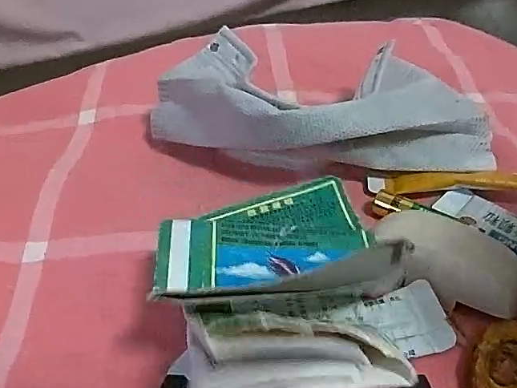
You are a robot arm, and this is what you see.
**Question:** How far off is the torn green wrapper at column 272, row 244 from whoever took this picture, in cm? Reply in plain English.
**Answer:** The torn green wrapper at column 272, row 244 has a depth from the camera of 13.4 centimetres.

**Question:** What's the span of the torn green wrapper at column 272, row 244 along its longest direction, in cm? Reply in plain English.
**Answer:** The length of the torn green wrapper at column 272, row 244 is about 6.1 centimetres.

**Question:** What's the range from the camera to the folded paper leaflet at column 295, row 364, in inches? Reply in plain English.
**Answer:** Along the camera's viewing axis, the folded paper leaflet at column 295, row 364 is 4.4 inches out.

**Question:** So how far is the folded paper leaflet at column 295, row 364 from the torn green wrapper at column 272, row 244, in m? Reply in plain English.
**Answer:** Measured in 3D, the distance from the folded paper leaflet at column 295, row 364 to the torn green wrapper at column 272, row 244 is 0.036 metres.

